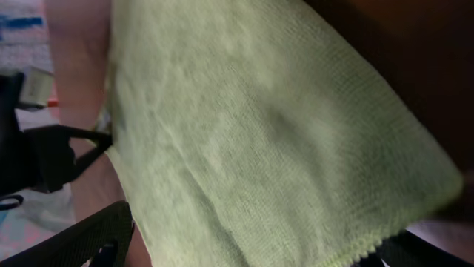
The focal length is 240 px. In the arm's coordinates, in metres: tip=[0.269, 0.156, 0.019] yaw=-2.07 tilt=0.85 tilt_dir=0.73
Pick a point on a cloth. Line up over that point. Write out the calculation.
Cloth: pixel (278, 160)
Spot straight below the gripper: (281, 197)
Gap right in the image ≈ -0.003 m
Gap up in the image ≈ 0.018 m
Image right, in the arm's axes = (cos(yaw), sin(yaw)) = (cos(-2.07), sin(-2.07)) = (-0.479, -0.878)
Image up, in the arm's axes = (-sin(yaw), cos(yaw)) = (0.878, -0.479)
Move = gap right × image right + gap up × image up = -0.003 × (-0.479, -0.878) + 0.018 × (0.878, -0.479) = (0.017, -0.006) m
Target = tip + move = (0.269, 0.156) + (0.017, -0.006) = (0.286, 0.150) m
Length of the move = √(0.017² + (-0.006)²) = 0.018 m
Lined up to begin with (within 0.02 m)? 0.018 < 0.02, so yes
